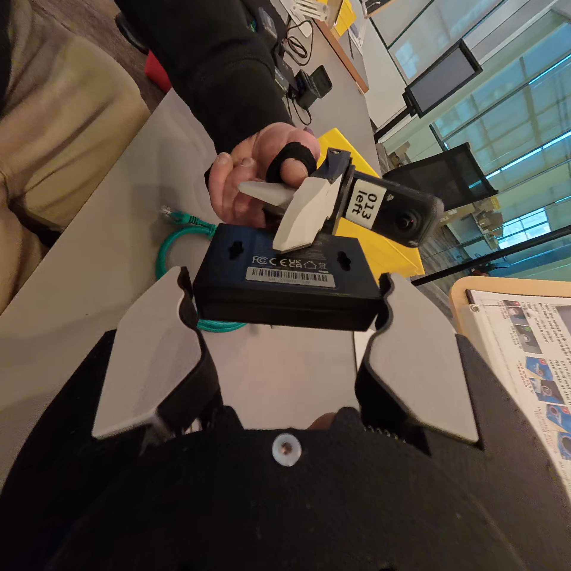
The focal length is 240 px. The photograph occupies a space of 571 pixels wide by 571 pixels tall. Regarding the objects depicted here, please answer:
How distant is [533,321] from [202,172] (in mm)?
512

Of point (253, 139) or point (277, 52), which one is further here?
point (277, 52)

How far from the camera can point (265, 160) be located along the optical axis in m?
0.200

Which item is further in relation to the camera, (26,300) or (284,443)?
(26,300)

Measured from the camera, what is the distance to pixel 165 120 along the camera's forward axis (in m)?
0.313

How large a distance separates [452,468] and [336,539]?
0.029 meters

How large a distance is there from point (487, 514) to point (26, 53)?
416 mm

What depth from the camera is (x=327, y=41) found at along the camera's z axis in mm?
1277

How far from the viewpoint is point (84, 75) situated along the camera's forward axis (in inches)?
9.76

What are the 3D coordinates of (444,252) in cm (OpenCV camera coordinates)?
(314.9, -65.7, 474.5)

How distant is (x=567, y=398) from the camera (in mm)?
289

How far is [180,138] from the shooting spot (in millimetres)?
319

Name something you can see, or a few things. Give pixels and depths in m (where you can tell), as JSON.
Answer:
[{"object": "wooden board", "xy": [476, 287], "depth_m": 0.386}, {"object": "grey table", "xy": [92, 278], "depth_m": 0.199}, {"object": "green ethernet cord", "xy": [166, 247]}, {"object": "switch", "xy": [241, 262], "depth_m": 0.115}]

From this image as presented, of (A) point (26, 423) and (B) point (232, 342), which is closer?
(A) point (26, 423)

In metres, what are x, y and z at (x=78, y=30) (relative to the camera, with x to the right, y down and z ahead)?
(-0.919, -1.132, 1.062)

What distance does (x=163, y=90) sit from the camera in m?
1.276

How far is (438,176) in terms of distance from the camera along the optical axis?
1.225 m

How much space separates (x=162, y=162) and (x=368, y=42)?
4970 millimetres
